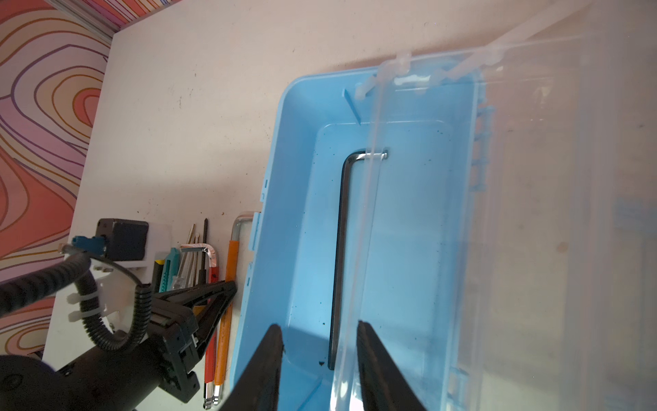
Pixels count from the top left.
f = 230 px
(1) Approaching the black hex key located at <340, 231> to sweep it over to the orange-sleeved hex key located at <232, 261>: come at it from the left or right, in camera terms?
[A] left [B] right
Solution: [B]
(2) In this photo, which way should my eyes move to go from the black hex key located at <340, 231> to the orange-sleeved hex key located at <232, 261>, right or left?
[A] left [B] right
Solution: [A]
